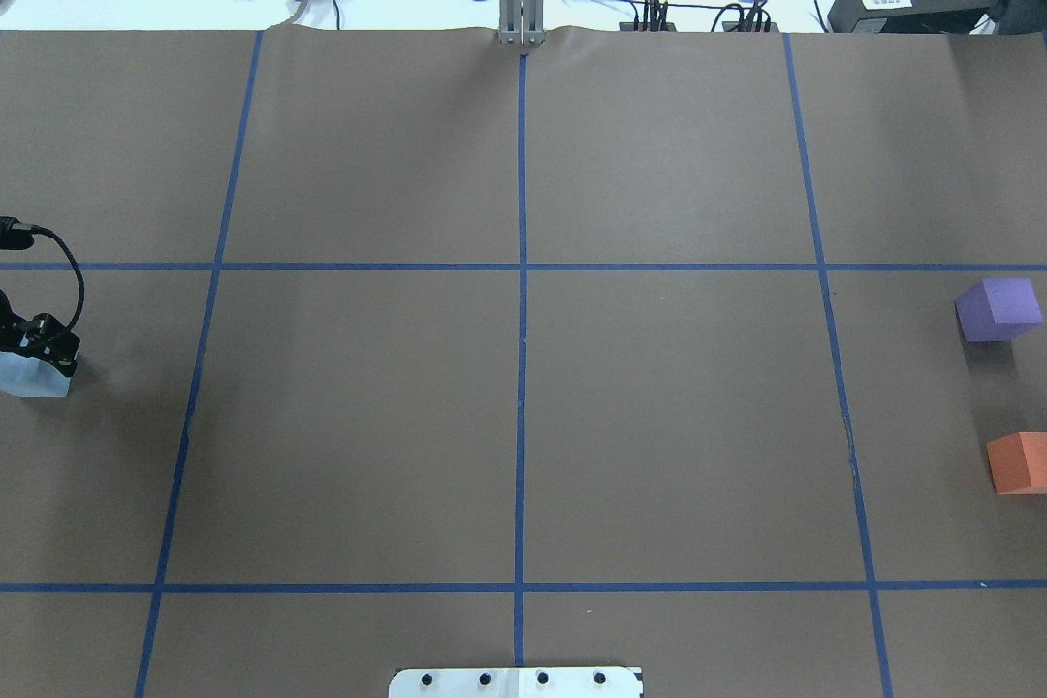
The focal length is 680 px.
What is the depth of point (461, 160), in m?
0.96
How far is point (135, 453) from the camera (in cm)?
80.7
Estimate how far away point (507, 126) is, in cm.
98.2
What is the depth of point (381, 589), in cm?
75.9
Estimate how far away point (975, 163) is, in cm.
97.4
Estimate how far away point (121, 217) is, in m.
0.93
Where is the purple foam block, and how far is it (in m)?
(998, 309), 0.818 m
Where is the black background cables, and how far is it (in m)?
(655, 12), 1.131 m
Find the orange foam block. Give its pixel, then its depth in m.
(1021, 463), 0.764 m
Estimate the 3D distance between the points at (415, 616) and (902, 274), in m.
0.75
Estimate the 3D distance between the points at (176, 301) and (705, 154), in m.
0.75
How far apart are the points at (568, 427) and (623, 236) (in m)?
0.28
